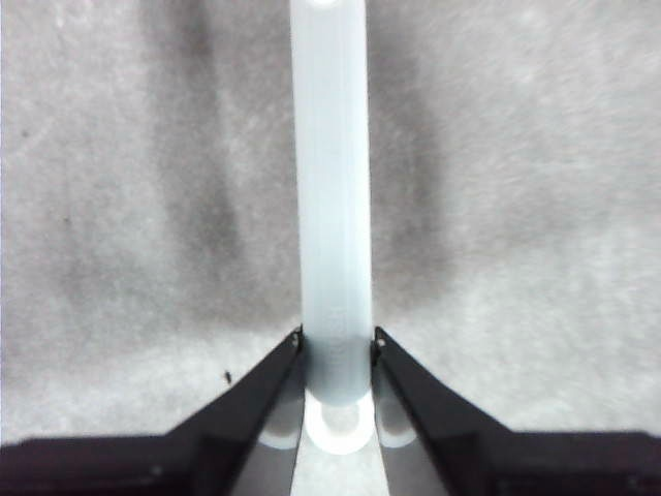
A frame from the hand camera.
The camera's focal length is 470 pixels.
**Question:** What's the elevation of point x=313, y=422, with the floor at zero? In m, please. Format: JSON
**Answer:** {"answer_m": 0.047}

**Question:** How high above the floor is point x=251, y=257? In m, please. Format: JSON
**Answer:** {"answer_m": 0.000}

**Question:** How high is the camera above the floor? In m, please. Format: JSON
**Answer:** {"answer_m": 0.173}

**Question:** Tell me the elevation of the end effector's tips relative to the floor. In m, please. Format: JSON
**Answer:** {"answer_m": 0.039}

